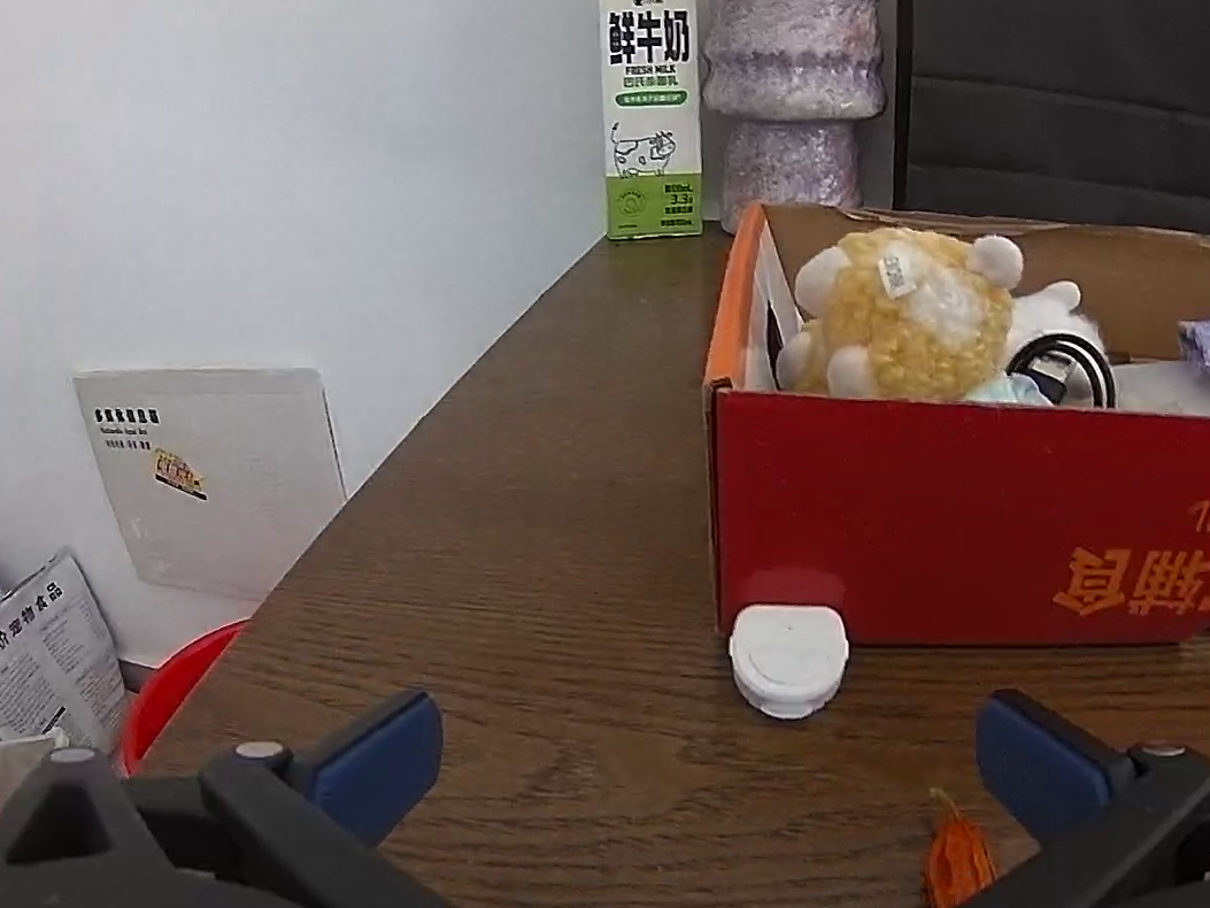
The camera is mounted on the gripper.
Compared with the yellow plush toy, does the white flip cap at x=788, y=660 have more room between it and the photo's top edge? -> Yes
If x were measured rightward from the left edge, which of the white flip cap at x=788, y=660 and the image centre would have the higher x, the centre or the object? -> The object
